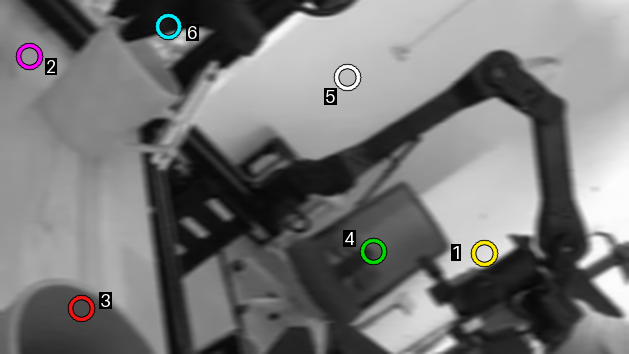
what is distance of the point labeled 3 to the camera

0.8 feet

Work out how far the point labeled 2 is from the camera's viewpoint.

1.9 feet

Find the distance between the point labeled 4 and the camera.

9.7 feet

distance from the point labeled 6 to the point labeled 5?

7.9 feet

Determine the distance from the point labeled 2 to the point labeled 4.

8.2 feet

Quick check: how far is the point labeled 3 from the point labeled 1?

9.6 feet

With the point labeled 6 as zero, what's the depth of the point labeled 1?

8.1 feet

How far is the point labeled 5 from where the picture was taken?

9.6 feet

